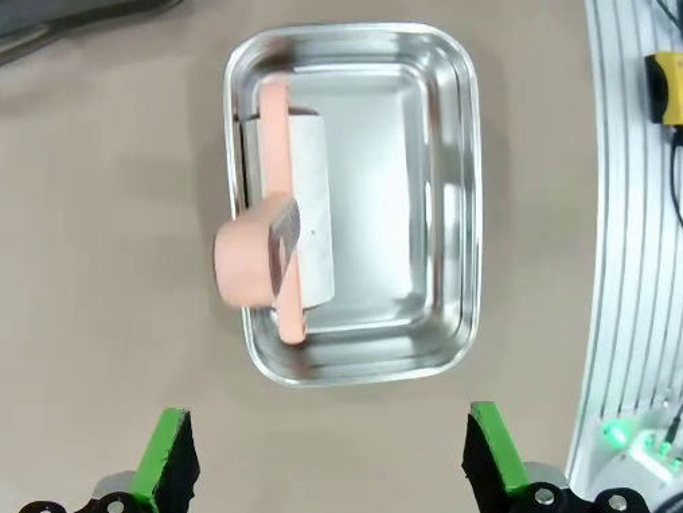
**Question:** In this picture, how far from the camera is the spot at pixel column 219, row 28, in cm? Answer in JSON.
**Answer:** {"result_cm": 27.0}

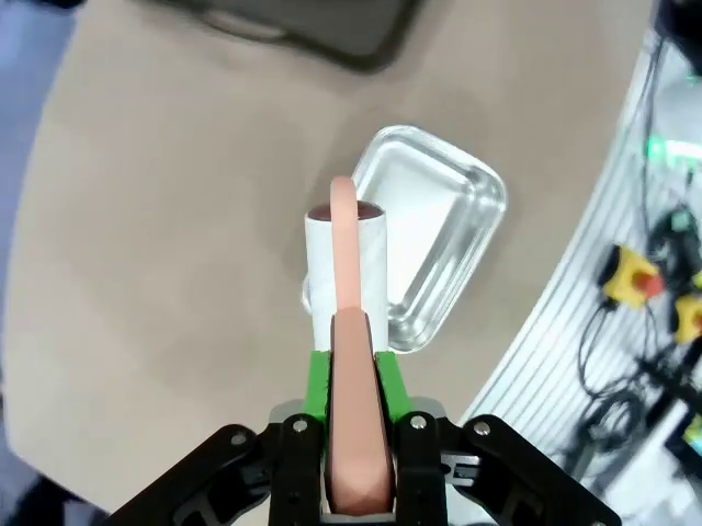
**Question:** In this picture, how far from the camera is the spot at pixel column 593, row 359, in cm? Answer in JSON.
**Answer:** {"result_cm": 61.4}

